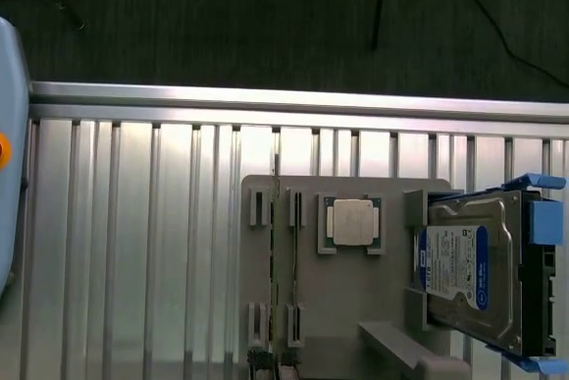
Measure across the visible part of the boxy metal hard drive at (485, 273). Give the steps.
Actual span ≈ 10.2 cm
Opposite edges: (484, 341), (487, 193)
Span in pixels = sqrt((487 - 484)^2 + (341 - 193)^2) = 148 px
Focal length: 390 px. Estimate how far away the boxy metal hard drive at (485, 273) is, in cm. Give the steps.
Depth = focal length * actual span / span in pixels = 390 * 10.2 / 148 = 26.9 cm
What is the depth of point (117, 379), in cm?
37.1
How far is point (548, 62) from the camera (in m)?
1.283
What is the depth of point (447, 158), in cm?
39.0
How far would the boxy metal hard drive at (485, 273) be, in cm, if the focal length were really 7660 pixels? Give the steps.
Depth = focal length * actual span / span in pixels = 7660 * 10.2 / 148 = 527.9 cm
